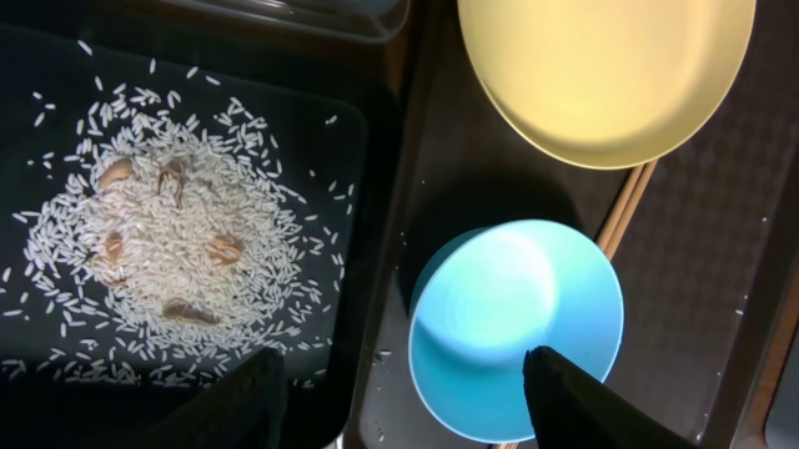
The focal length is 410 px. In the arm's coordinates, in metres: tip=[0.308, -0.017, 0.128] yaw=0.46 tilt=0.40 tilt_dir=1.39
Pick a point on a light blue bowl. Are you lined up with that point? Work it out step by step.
Light blue bowl: pixel (517, 292)
Spot straight below the gripper: (341, 253)
Error right in the image ≈ 0.107 m
Error up in the image ≈ -0.028 m
Image right, in the arm's axes = (cos(yaw), sin(yaw)) = (cos(0.46), sin(0.46)) = (0.896, 0.444)
Image up, in the arm's axes = (-sin(yaw), cos(yaw)) = (-0.444, 0.896)
Move = error right * image right + error up * image up = 0.107 * (0.896, 0.444) + (-0.028) * (-0.444, 0.896) = (0.108, 0.022) m
Target = tip + move = (0.308, -0.017) + (0.108, 0.022) = (0.416, 0.005) m
Length of the move = sqrt(0.108^2 + 0.022^2) = 0.110 m
Lined up (within 0.02 m)? 0.110 >= 0.02, so no
